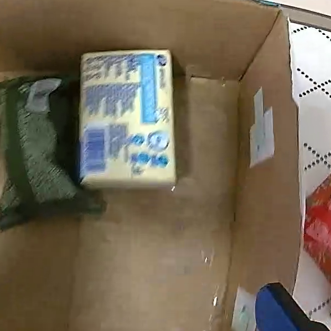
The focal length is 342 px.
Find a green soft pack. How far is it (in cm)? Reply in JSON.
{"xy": [34, 152], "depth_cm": 22.2}
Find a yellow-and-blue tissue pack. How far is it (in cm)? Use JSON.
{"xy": [126, 119], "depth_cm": 21.0}
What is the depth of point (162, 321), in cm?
24.3
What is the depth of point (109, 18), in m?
0.191
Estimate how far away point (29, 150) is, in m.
0.222
